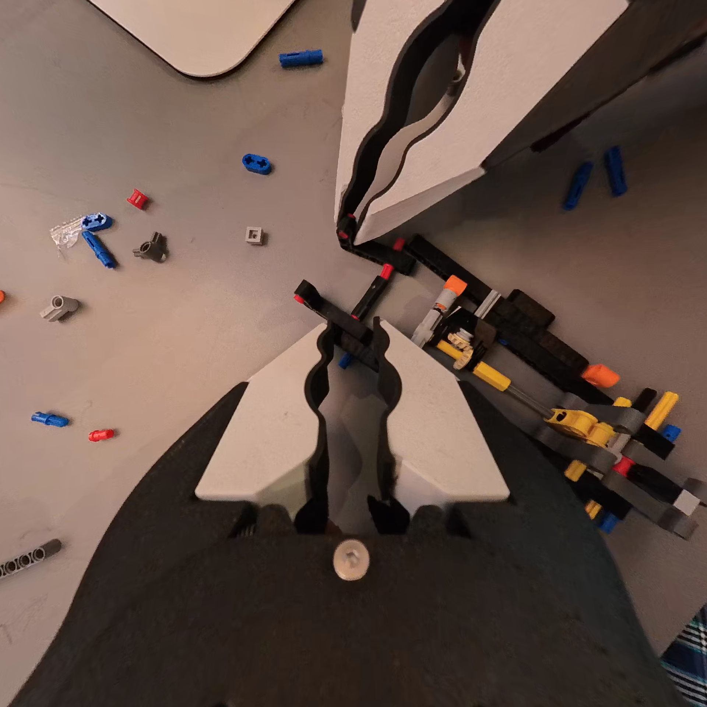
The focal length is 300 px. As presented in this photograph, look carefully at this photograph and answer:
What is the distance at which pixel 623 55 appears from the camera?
0.228ft

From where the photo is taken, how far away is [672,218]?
14.7 centimetres

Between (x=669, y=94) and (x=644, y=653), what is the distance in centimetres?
23.8

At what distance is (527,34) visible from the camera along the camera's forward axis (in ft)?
0.249

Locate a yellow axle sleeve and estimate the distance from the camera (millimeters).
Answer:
(492, 376), 138 millimeters

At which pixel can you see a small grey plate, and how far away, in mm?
(254,235), 160 mm

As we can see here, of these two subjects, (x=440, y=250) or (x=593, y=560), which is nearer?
(x=593, y=560)

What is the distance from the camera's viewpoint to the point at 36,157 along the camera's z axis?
0.175 metres

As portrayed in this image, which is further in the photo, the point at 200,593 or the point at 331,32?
the point at 331,32

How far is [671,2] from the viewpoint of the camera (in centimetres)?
6.3

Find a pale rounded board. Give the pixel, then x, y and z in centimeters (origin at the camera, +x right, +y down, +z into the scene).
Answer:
(199, 34), at (-8.8, -18.1, 16.9)

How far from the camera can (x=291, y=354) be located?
107 mm

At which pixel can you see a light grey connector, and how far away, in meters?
(59, 308), 0.158 meters

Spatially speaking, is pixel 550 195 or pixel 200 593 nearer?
pixel 200 593

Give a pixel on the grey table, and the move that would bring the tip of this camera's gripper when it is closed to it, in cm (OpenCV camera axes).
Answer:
[191,344], offset (-8.8, 1.1, 0.9)

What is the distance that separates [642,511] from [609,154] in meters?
0.166

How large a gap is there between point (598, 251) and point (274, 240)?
167mm

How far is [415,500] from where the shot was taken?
6.8 centimetres

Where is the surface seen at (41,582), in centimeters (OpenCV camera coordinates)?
(-16.5, 12.1, 15.7)

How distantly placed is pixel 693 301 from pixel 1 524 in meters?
0.375

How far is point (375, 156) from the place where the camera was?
122 mm

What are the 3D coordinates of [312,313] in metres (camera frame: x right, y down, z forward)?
(-0.022, -0.021, 0.157)

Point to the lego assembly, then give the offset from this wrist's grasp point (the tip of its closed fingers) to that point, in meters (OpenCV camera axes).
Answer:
[535,363], offset (0.085, 0.020, -0.013)
